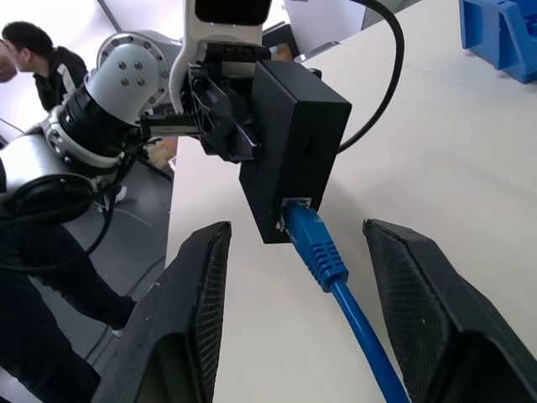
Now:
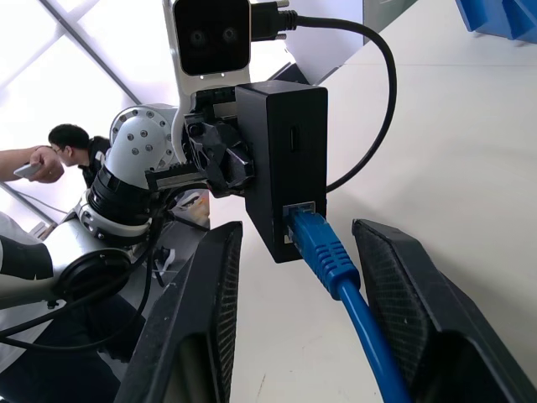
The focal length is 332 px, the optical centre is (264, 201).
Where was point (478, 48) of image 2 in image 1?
[467, 67]
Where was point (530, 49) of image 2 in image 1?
[510, 82]
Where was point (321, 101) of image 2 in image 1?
moved
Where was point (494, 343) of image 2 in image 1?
on the gripper
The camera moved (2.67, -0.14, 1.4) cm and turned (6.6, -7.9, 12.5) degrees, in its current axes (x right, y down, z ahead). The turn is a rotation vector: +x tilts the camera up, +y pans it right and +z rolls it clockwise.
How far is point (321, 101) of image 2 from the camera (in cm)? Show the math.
Same point in image 1: it moved, so can't triangulate
Depth ≈ 11.1 cm
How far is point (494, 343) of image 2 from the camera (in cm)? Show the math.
Same point in image 1: it moves with the camera, so can't triangulate
Depth ≈ 5.8 cm
